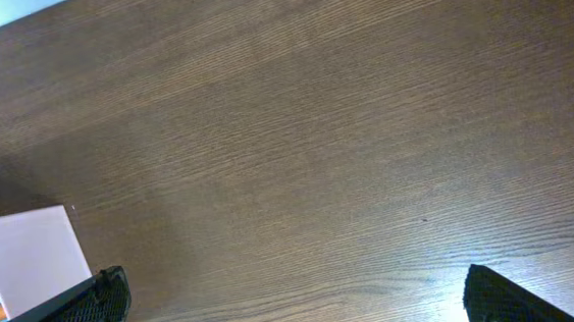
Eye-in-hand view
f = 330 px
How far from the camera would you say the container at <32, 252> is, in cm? 33.0 centimetres
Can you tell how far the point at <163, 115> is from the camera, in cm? 37.5 centimetres
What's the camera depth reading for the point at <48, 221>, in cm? 36.4 centimetres
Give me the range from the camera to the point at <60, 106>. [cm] 39.2 centimetres
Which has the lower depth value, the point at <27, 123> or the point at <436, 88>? The point at <436, 88>
